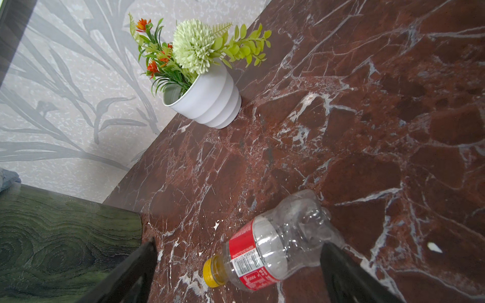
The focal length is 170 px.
From the TCP, which is closer: the bottle @ [276, 245] or the white flower pot @ [209, 103]? -> the bottle
